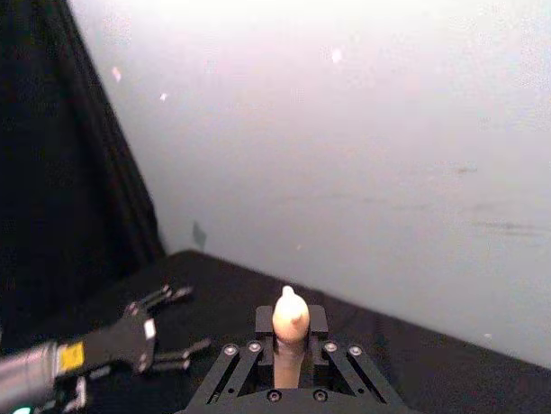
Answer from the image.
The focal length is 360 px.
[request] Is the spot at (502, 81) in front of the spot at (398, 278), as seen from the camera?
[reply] yes
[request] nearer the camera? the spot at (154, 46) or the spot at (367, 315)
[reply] the spot at (367, 315)
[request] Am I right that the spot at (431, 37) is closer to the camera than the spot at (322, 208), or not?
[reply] yes
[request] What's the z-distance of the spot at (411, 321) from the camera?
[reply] ~48.8 cm
